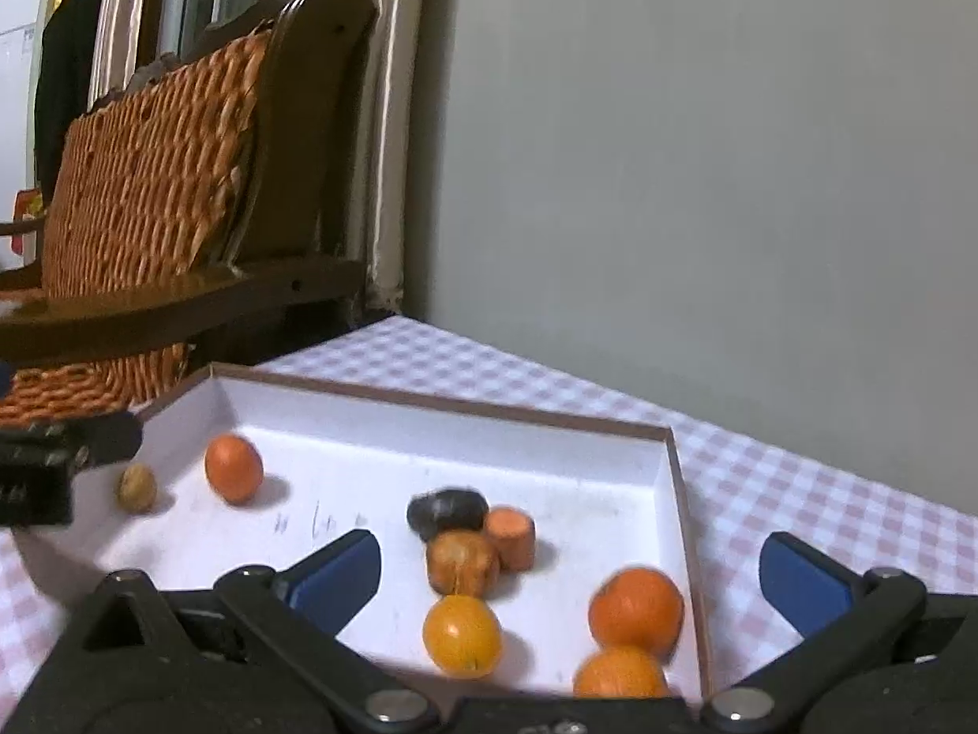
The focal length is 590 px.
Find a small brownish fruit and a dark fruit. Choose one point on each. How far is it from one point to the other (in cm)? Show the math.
Small brownish fruit: pixel (137, 488), depth: about 26.9 cm
Dark fruit: pixel (445, 512), depth: about 28.7 cm
Gap across the image: about 18.7 cm
Depth gap = 28.7 - 26.9 = 1.8 cm
Total distance = sqrt(gap across the image^2 + depth gap^2) = sqrt(18.7^2 + 1.8^2) = 18.8 cm
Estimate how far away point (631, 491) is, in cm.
37.2
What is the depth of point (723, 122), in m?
0.446
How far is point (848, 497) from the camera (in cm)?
39.2
